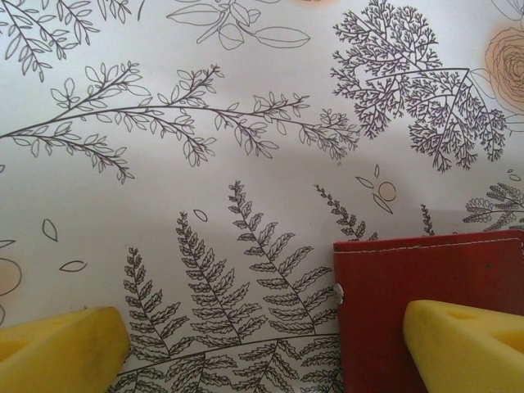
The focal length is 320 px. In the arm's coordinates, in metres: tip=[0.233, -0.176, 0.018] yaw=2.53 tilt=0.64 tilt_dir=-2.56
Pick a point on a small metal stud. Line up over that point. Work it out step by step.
Small metal stud: at (338, 292)
Where the gripper would land: (263, 307)
Error right in the picture ≈ 0.022 m
Error up in the picture ≈ 0.006 m
Picture right, in the arm's axes = (cos(yaw), sin(yaw)) = (cos(2.53), sin(2.53)) = (-0.819, 0.574)
Picture up, in the arm's axes = (-sin(yaw), cos(yaw)) = (-0.574, -0.819)
Move = error right × picture right + error up × picture up = 0.022 × (-0.819, 0.574) + 0.006 × (-0.574, -0.819) = (-0.021, 0.008) m
New position = tip + move = (0.233, -0.176) + (-0.021, 0.008) = (0.212, -0.168) m
Length of the move = √((-0.021)² + 0.008²) = 0.022 m
Lined up already (within 0.02 m)? 0.022 ≥ 0.02, so no
